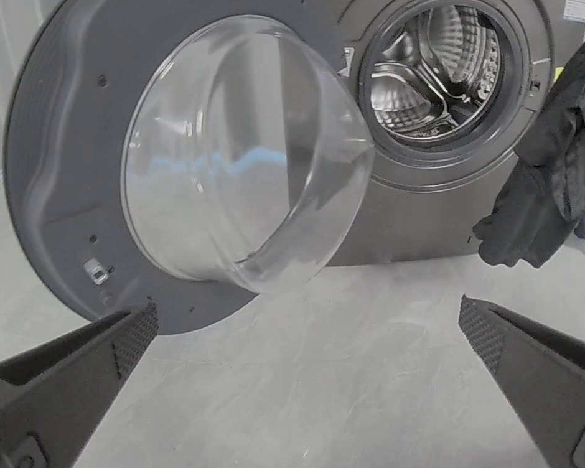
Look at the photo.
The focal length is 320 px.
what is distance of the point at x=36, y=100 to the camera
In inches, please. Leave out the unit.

6.5

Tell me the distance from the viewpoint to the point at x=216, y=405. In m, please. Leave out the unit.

0.606

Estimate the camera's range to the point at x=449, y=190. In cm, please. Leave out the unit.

64.8

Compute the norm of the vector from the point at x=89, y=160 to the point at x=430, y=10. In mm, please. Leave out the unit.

807

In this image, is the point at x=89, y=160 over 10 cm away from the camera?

yes

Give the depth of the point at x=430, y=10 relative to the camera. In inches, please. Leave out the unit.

24.4

